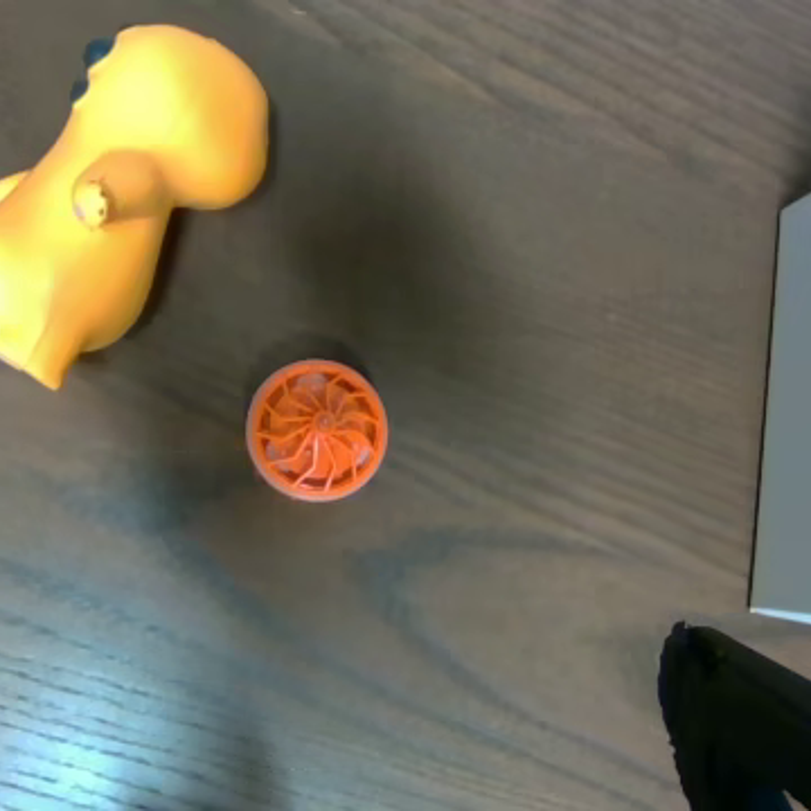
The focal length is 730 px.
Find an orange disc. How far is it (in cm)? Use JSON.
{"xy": [318, 413], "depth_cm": 26.2}
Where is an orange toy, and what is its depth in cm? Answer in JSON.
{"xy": [39, 273], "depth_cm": 22.5}
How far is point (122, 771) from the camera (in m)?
0.26
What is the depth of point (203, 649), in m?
0.27
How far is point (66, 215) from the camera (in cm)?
22.7
